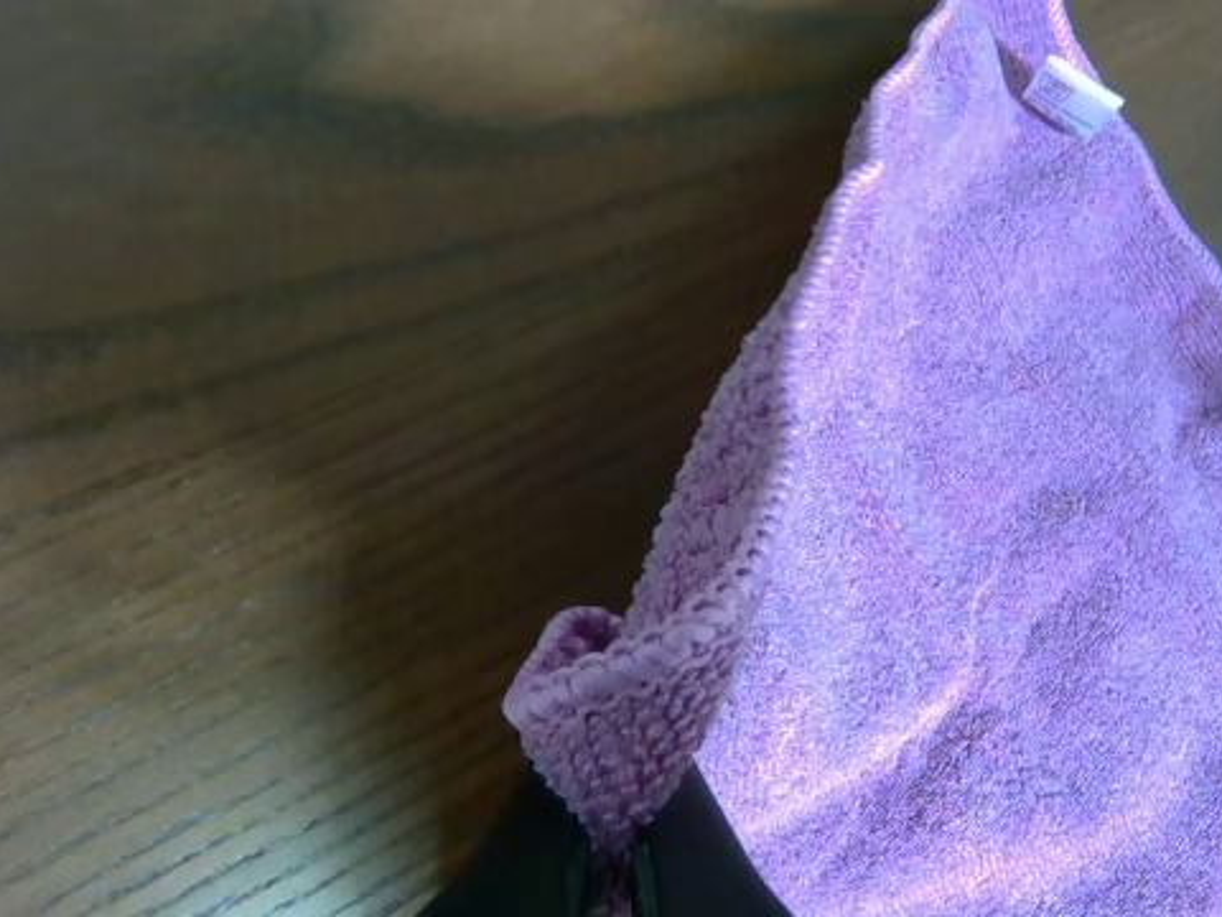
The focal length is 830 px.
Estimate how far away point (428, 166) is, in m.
0.170
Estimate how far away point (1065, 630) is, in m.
0.213
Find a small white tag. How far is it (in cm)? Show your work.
Pixel: (1067, 92)
Edge pixels: (1035, 74), (1109, 123)
Span in the image = sqrt((1109 - 1035)**2 + (123 - 74)**2) = 89 px
Actual span ~ 2.5 cm
Depth = focal length * actual span / span in the image = 830 * 2.5 / 89 = 23.3 cm
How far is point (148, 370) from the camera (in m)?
0.151
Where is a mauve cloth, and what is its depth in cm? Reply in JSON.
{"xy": [966, 627], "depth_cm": 20.3}
